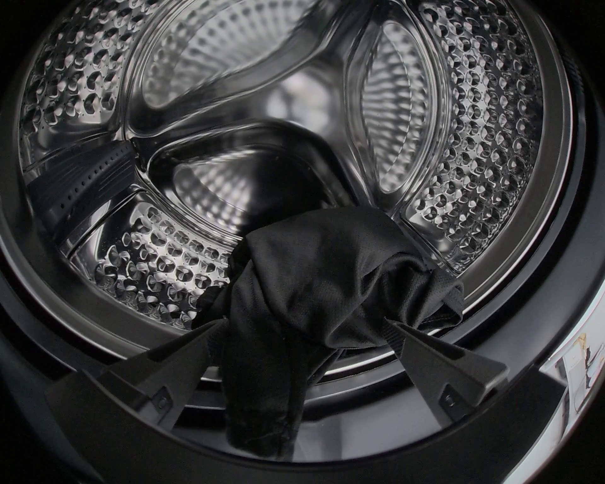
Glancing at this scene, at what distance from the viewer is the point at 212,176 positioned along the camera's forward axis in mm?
207

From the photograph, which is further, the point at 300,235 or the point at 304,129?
the point at 304,129

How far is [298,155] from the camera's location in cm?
19.3

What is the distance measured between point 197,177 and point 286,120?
148 mm

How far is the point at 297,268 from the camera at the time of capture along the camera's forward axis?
12.6cm

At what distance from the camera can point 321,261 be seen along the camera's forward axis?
120 millimetres

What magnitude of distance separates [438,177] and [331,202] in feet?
0.602

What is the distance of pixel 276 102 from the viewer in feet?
0.481

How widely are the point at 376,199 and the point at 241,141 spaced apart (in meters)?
0.225

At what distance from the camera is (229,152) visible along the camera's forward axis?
0.606ft

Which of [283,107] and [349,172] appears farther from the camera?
[349,172]

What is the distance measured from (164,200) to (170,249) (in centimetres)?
8.2

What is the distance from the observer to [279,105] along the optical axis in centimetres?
14.9

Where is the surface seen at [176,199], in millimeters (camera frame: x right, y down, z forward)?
(-194, -64, 211)

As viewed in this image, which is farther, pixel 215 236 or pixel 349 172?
pixel 215 236

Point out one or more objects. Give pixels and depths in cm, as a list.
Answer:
- shiny perforated steel drum (251, 126): 16.3 cm
- crumpled black cloth garment (314, 284): 11.3 cm

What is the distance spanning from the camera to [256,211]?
0.847ft

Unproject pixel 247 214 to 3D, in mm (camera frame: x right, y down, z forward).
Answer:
(-90, -44, 261)
